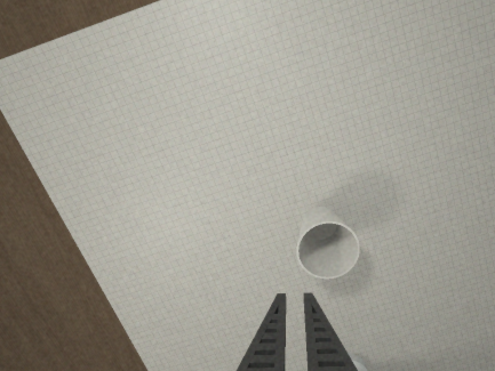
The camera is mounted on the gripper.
How far must the fingertips go to be at the spot at column 225, row 268? Roughly is fine.

41 centimetres away.

what's the side-to-side gap from the fingers to the cup
Roughly is fine.

Roughly 6 centimetres to the right.

Estimate how much forward motion is left before the fingertips come level with the spot at column 381, row 190. Roughly is fine.

Still 35 centimetres.

How far must the end effector move forward until its tips are level with the cup? Roughly is fine.

About 32 centimetres along the axis.

How far is it, along the gripper's heading, from the fingertips to the spot at column 132, row 225? Roughly is fine.

The spot at column 132, row 225: 34 centimetres.

Does the spot at column 132, row 225 appear on the left or right relative to the tool tip?

Confirmed: left.

Is the spot at column 381, row 190 leftward or rightward of the gripper?

right

